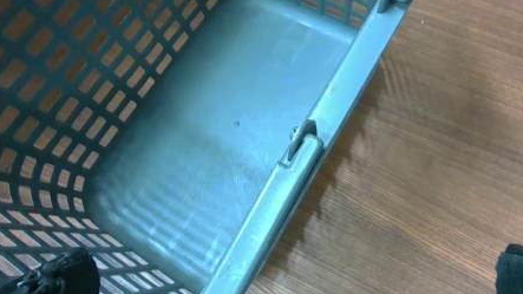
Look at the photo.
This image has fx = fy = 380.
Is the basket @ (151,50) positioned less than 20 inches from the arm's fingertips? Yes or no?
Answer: Yes
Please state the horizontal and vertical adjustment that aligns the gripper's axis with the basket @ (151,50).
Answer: Left by 6.8 inches / down by 1.5 inches
